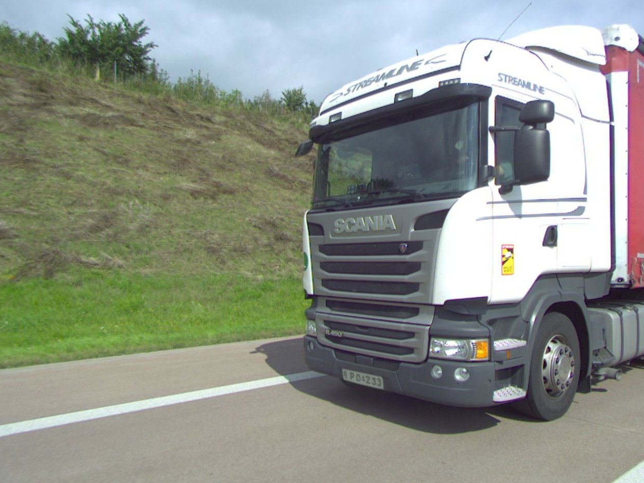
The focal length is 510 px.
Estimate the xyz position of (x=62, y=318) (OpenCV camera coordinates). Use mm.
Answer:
(-5248, 1507, 10338)

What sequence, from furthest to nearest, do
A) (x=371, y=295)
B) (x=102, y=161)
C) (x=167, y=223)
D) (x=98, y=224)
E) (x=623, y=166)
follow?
(x=102, y=161)
(x=167, y=223)
(x=98, y=224)
(x=623, y=166)
(x=371, y=295)

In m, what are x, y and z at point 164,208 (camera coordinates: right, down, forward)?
(-5.05, -1.00, 16.51)

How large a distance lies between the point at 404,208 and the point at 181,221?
12448 mm

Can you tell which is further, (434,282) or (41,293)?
(41,293)

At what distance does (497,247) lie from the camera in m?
4.31

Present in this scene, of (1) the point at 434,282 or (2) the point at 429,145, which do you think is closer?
(1) the point at 434,282

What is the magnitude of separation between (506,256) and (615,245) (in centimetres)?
205

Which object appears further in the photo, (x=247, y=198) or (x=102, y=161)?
(x=247, y=198)

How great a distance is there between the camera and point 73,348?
773cm

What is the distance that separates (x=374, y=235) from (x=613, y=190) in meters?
2.70

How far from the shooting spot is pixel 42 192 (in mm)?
14481

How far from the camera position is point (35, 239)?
12.7 metres

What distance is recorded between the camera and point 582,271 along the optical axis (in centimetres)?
524

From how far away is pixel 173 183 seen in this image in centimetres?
1820

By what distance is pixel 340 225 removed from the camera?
583cm

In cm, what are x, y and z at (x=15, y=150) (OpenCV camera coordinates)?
(-938, -268, 1580)

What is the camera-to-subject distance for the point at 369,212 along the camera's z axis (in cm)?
532

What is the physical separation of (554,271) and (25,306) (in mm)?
10284

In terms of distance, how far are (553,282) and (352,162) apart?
99.3 inches

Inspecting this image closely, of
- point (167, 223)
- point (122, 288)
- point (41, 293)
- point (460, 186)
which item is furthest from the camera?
point (167, 223)

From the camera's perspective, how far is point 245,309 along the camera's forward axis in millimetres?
13249

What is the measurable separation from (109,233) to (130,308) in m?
3.33
